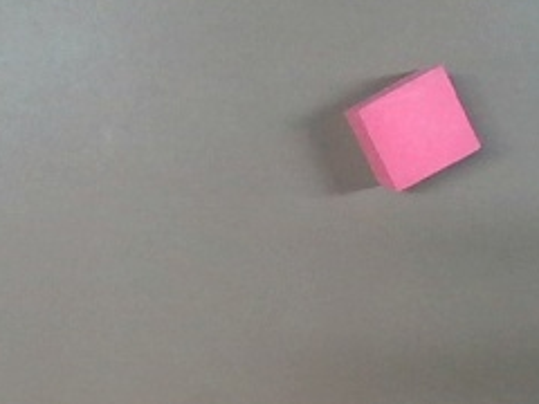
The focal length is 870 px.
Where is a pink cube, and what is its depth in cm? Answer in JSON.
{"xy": [416, 131], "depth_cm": 55.1}
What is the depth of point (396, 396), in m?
0.65
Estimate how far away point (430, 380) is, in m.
0.64
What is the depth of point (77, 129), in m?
0.62
